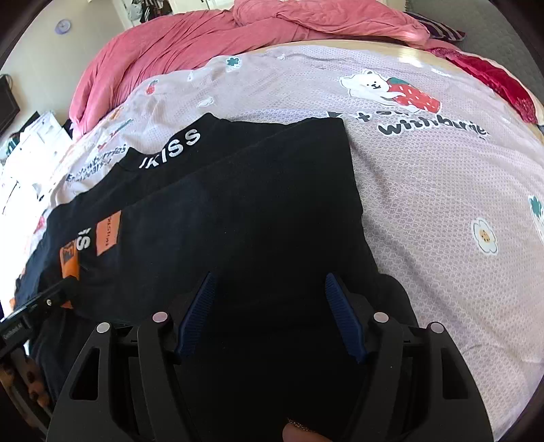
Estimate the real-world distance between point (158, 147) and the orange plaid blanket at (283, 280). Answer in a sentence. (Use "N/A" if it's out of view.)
N/A

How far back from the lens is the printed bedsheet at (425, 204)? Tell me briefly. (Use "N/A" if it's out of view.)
Approximately 12.7 cm.

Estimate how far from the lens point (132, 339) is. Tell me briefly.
6.1 cm from the camera.

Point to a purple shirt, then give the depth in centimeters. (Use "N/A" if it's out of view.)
N/A

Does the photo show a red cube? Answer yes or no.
no

